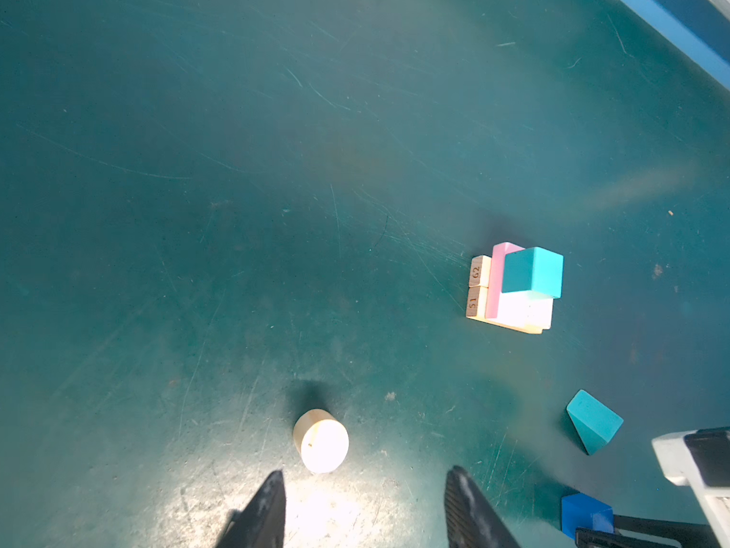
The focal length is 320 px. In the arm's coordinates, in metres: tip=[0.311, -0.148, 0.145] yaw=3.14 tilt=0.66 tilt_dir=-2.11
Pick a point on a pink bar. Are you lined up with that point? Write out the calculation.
Pink bar: pixel (497, 280)
Where the gripper would land if lowered vertically: (288, 392)
Offset right in the image ≈ 0.160 m
Offset up in the image ≈ 0.074 m
Image right, in the arm's axes = (cos(yaw), sin(yaw)) = (cos(3.14), sin(3.14)) = (-1.000, 0.002)
Image up, in the arm's axes = (-sin(yaw), cos(yaw)) = (-0.002, -1.000)
Move = offset right * image right + offset up * image up = 0.160 * (-1.000, 0.002) + 0.074 * (-0.002, -1.000) = (-0.160, -0.074) m
Goal = tip + move = (0.311, -0.148) + (-0.160, -0.074) = (0.151, -0.222) m
Length of the move = sqrt((-0.160)^2 + (-0.074)^2) = 0.176 m
Lined up (within 0.02 m)? 0.176 >= 0.02, so no
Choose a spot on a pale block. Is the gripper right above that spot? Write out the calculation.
Pale block: pixel (526, 313)
Where the gripper would land if lowered vertically: (288, 392)
Offset right in the image ≈ 0.186 m
Offset up in the image ≈ 0.050 m
Image right, in the arm's axes = (cos(yaw), sin(yaw)) = (cos(3.14), sin(3.14)) = (-1.000, 0.002)
Image up, in the arm's axes = (-sin(yaw), cos(yaw)) = (-0.002, -1.000)
Move = offset right * image right + offset up * image up = 0.186 * (-1.000, 0.002) + 0.050 * (-0.002, -1.000) = (-0.186, -0.050) m
Goal = tip + move = (0.311, -0.148) + (-0.186, -0.050) = (0.125, -0.198) m
Length of the move = sqrt((-0.186)^2 + (-0.050)^2) = 0.193 m
Lined up (within 0.02 m)? 0.193 >= 0.02, so no
